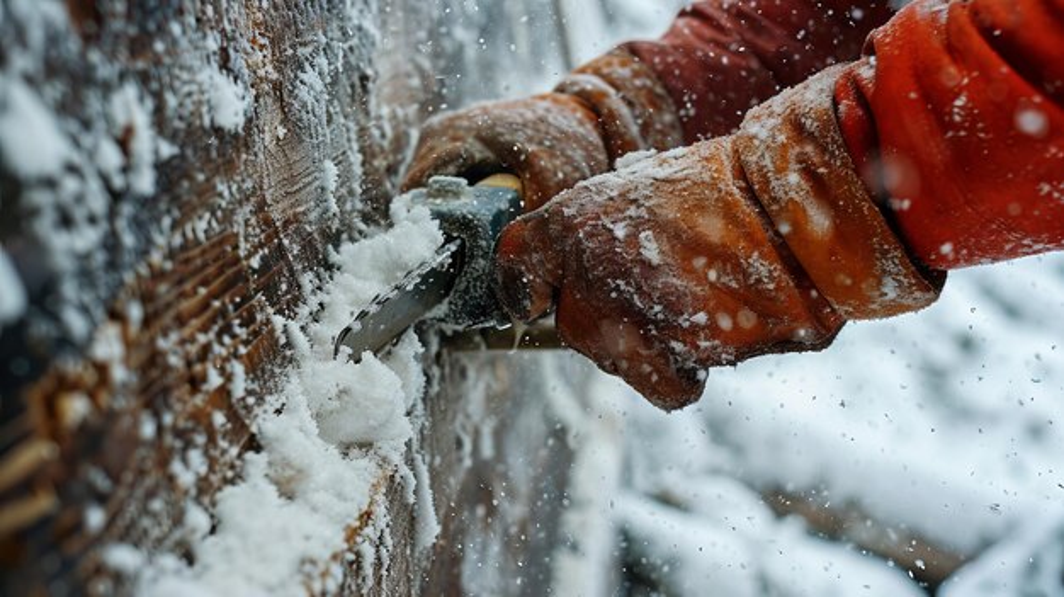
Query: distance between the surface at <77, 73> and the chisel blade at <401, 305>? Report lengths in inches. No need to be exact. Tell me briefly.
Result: Around 10 inches, point to point.
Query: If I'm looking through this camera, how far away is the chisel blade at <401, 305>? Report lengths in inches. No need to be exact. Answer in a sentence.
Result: The camera is 23 inches from the chisel blade at <401, 305>.
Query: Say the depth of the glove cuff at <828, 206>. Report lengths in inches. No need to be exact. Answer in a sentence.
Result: The camera is 22 inches from the glove cuff at <828, 206>.
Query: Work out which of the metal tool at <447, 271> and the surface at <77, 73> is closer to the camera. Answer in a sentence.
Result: The surface at <77, 73> is nearer the lens.
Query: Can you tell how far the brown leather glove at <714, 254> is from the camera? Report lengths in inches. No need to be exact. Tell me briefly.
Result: Maybe 23 inches.
